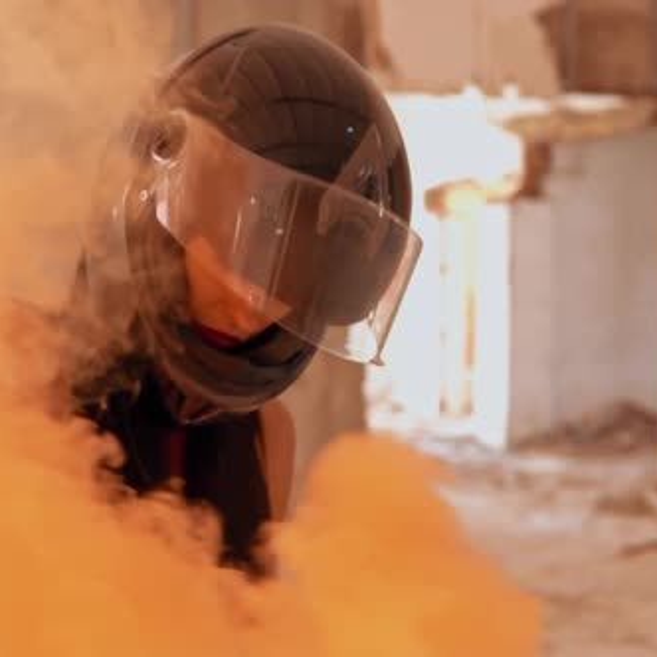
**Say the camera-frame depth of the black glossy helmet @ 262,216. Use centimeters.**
121.5

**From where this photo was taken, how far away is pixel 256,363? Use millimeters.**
1246

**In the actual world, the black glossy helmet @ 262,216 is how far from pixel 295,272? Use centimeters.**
4.5

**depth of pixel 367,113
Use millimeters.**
1244

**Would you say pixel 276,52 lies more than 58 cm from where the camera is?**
Yes.

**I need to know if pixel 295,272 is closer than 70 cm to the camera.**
No.

